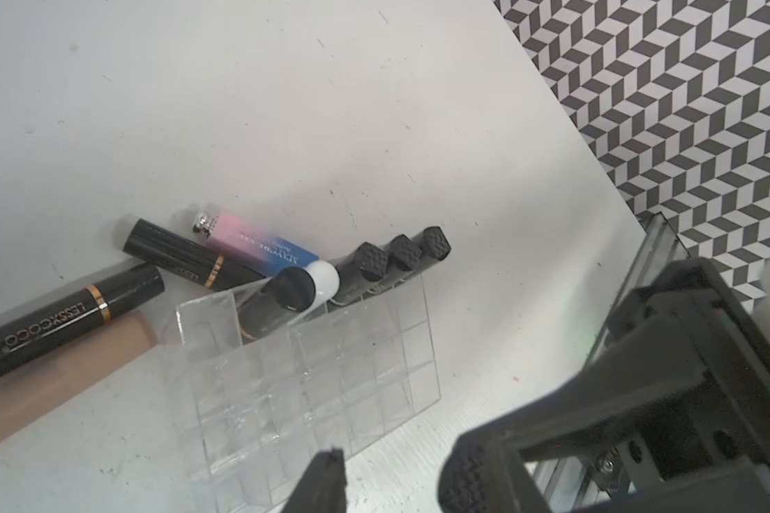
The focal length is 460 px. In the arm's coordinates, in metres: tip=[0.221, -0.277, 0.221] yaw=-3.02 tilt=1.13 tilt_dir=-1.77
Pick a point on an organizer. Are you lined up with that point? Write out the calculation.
Organizer: pixel (322, 386)
Where the gripper would land, going straight down: (175, 489)
Gap right in the image ≈ 0.080 m
Gap up in the image ≈ 0.057 m
Image right, in the arm's axes = (cos(yaw), sin(yaw)) = (cos(-3.02), sin(-3.02)) = (-0.993, -0.121)
Image up, in the arm's axes = (-sin(yaw), cos(yaw)) = (0.121, -0.993)
Move = gap right × image right + gap up × image up = 0.080 × (-0.993, -0.121) + 0.057 × (0.121, -0.993) = (-0.073, -0.066) m
Goal = tip + move = (0.221, -0.277) + (-0.073, -0.066) = (0.148, -0.343) m
Length of the move = √((-0.073)² + (-0.066)²) = 0.098 m
Lined up (within 0.02 m)? 0.098 ≥ 0.02, so no
